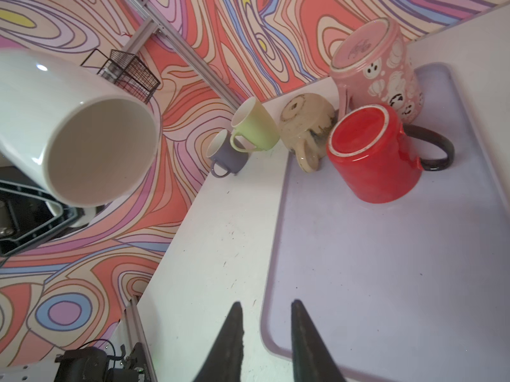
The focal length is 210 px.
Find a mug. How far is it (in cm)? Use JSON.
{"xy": [59, 126], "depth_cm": 11.8}
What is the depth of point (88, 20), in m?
0.583
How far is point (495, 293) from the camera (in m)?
0.172
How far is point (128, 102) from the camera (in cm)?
15.1
